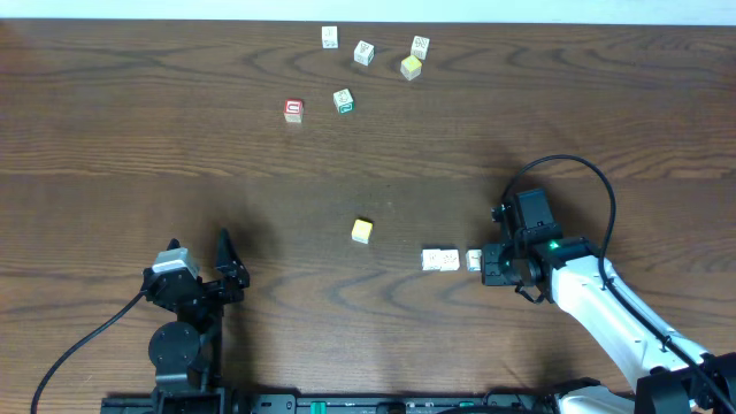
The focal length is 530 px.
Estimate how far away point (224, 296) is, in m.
0.710
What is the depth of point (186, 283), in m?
0.687
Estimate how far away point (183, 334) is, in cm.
59.4
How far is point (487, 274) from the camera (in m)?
0.795
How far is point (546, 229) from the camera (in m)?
0.684
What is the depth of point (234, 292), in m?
0.703
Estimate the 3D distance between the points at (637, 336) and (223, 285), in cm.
47.8
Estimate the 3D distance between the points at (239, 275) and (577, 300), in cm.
42.6
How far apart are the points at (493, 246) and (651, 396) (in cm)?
38.9
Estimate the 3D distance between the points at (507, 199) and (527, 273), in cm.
11.8
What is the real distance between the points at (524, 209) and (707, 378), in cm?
28.6
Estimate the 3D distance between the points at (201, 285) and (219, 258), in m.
0.042
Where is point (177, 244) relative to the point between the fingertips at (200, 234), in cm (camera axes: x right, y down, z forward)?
-3.4, 1.5, 0.3
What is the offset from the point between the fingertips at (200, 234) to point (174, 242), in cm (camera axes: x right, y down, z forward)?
-3.6, 1.1, -0.6
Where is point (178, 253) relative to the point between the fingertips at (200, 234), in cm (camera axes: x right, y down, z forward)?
-3.2, 2.8, 0.2
